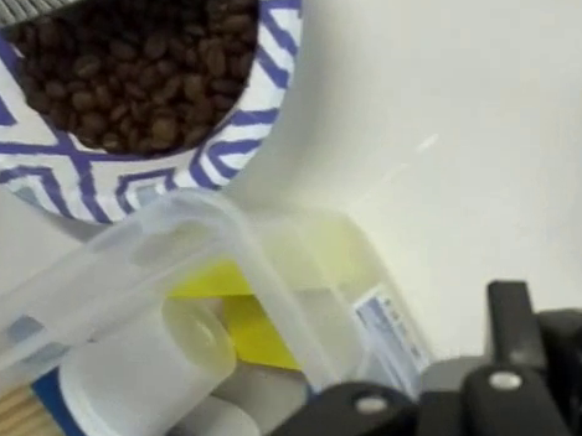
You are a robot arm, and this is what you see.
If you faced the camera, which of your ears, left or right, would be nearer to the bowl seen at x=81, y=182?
right
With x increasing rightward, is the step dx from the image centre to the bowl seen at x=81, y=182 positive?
no
